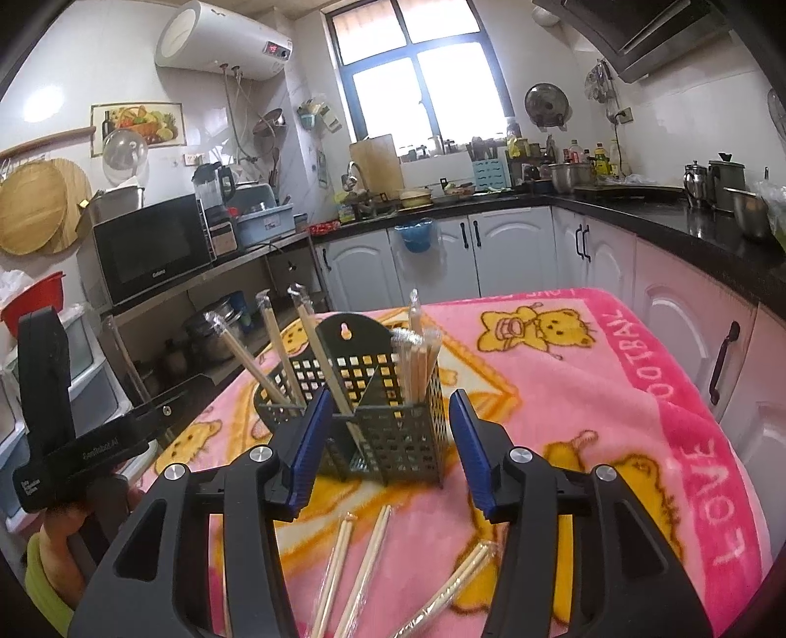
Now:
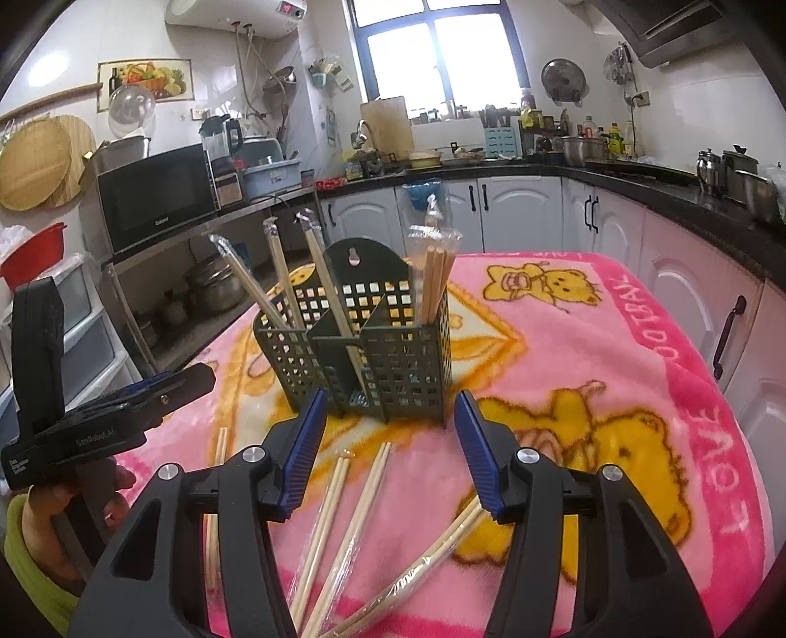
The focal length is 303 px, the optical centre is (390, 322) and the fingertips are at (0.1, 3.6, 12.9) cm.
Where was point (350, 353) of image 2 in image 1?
[348, 426]
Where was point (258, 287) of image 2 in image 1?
[255, 358]
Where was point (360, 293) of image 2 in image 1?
[354, 365]
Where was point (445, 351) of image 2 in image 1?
[439, 411]
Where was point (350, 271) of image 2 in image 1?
[343, 345]
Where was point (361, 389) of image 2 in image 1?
[360, 454]
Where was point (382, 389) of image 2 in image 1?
[380, 457]
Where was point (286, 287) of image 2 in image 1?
[283, 359]
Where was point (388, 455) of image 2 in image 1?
[389, 516]
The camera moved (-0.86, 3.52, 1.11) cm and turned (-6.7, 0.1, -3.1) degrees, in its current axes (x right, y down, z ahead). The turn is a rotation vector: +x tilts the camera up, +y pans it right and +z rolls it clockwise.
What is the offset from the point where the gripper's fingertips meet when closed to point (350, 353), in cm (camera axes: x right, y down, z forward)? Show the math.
In image 1: (348, 426)
Lens distortion: too large to triangulate
Depth by eye ≈ 25.8 cm
Right of the camera = (x - centre x) × depth / focal length = (350 - 390) × 25.8 / 303 = -3.4 cm
Down from the camera = (y - centre y) × depth / focal length = (353 - 322) × 25.8 / 303 = 2.6 cm
Offset = (right, down, depth) - fingertips = (-3.4, 2.6, 25.8) - (0.1, 3.6, 12.9) = (-3.5, -1.0, 12.9) cm
Would closing now pinch that exact spot? no
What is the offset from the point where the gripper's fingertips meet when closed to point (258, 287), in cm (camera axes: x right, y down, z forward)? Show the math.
In image 1: (255, 358)
Lens distortion: too large to triangulate
Depth by eye ≈ 26.9 cm
Right of the camera ≈ -12.7 cm
Down from the camera ≈ -3.3 cm
Offset = (right, down, depth) - fingertips = (-12.7, -3.3, 26.9) - (0.1, 3.6, 12.9) = (-12.8, -6.9, 14.0) cm
Would closing now pinch that exact spot? no
